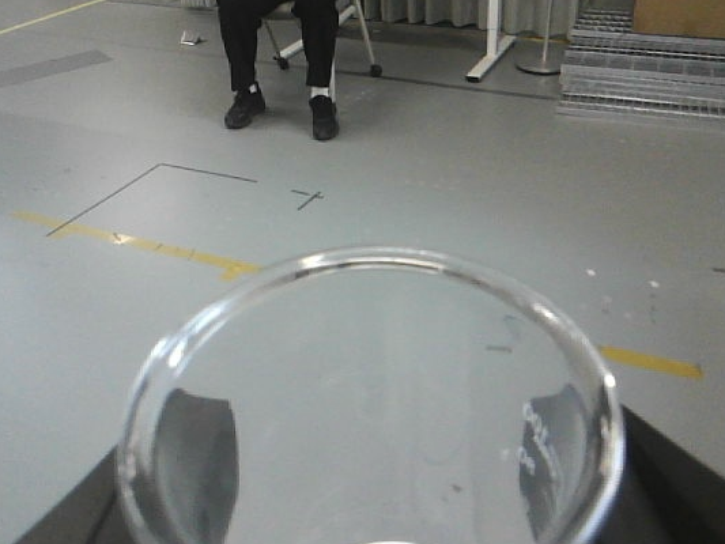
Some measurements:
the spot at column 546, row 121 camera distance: 271.0 cm
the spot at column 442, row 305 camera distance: 12.7 cm
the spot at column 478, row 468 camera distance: 13.3 cm
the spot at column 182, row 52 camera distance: 370.6 cm
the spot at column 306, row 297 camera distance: 12.8 cm
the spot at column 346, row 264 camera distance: 13.0 cm
